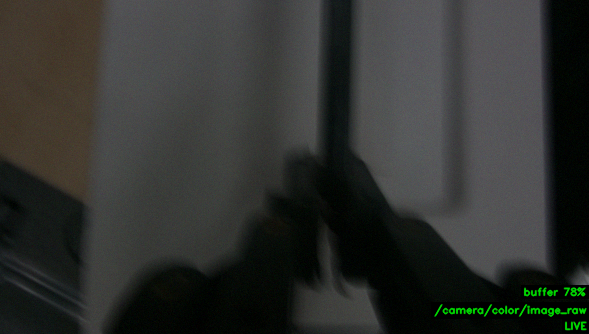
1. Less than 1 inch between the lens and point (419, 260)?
nope
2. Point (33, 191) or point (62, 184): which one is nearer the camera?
point (62, 184)
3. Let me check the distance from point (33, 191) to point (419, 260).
approx. 46.2 inches
